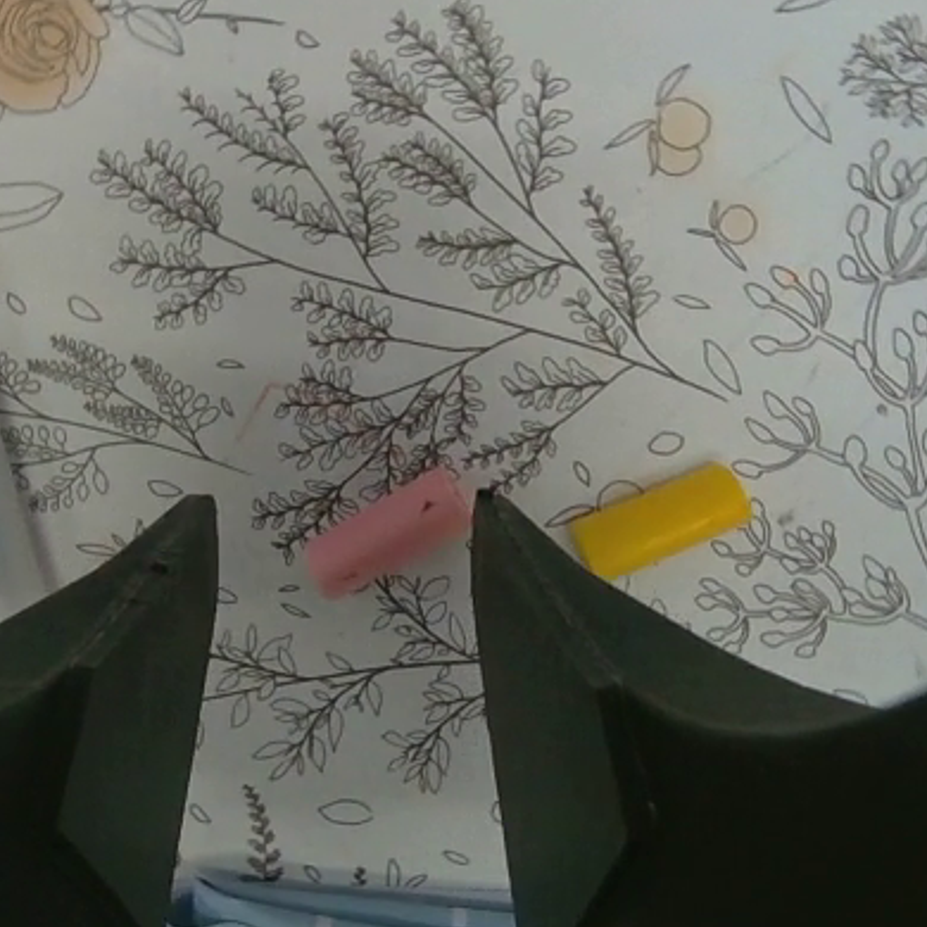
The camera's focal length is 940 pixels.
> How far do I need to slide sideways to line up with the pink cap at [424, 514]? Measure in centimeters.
Right by 1.4 cm.
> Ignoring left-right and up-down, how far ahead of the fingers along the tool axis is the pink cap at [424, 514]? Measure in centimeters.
1.1 cm.
